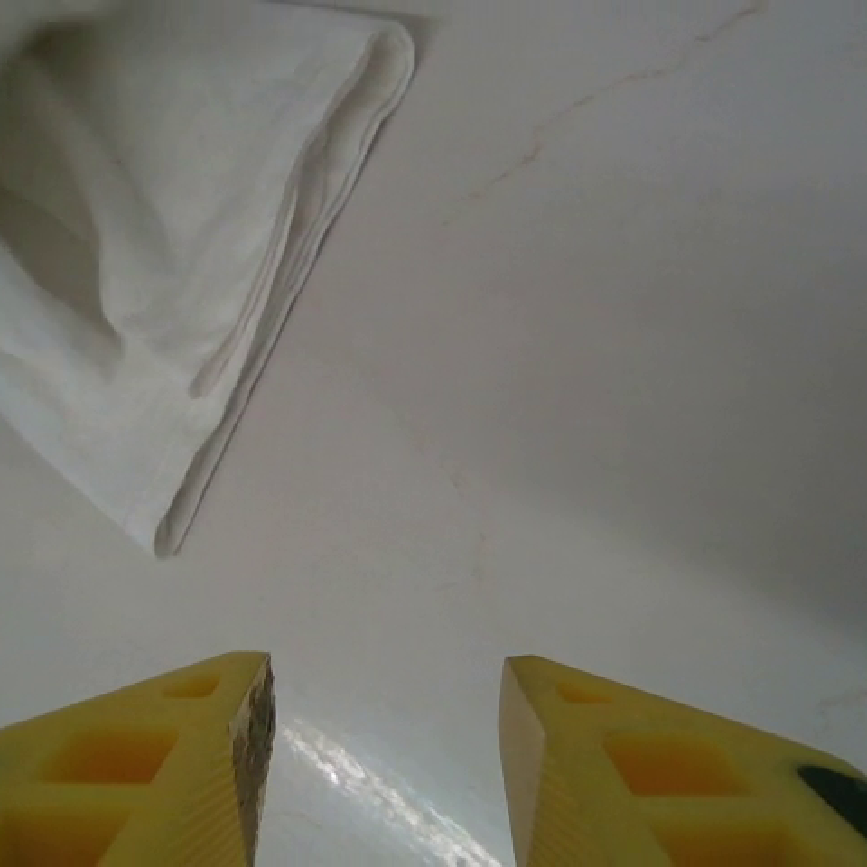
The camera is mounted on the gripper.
The lateral offset of the white cloth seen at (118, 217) from the gripper fingertips is 112 mm to the left.
Projected onto the approach axis, the distance from the fingertips to the white cloth comes to 233 mm.
